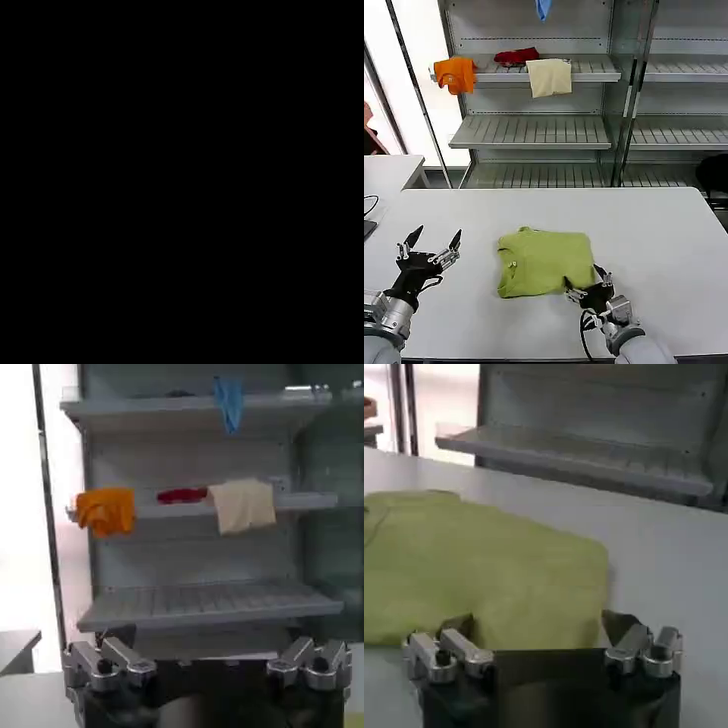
Looking through the camera, the surface at (585,641) is about 23 centimeters away.
Of the surface at (378,707) and the surface at (437,392), the shallower in depth is the surface at (378,707).
The surface at (647,408) lies at roughly 123 centimeters from the camera.
Straight-line distance, the surface at (374,403) to the surface at (437,392): 35 centimeters.
Measured from the camera, the surface at (677,590) is 31 centimeters away.
The distance between the camera and the surface at (374,403) comes out to 172 centimeters.
The camera depth at the surface at (614,579) is 32 centimeters.
